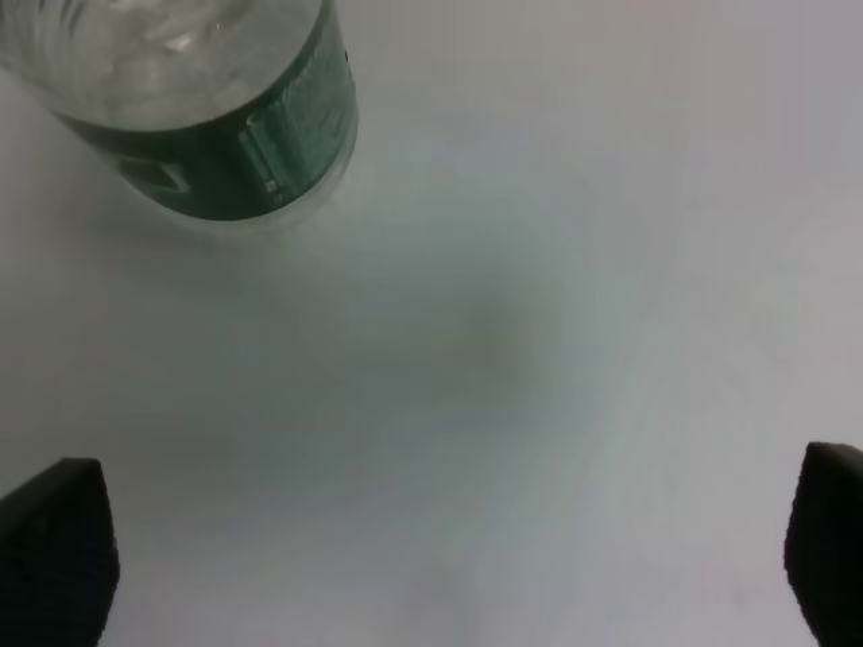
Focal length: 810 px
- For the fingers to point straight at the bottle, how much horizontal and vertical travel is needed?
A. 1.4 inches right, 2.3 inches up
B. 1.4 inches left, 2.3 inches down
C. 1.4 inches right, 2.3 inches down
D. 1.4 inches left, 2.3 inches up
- D
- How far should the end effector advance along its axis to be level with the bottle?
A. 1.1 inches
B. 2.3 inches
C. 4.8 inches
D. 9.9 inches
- A
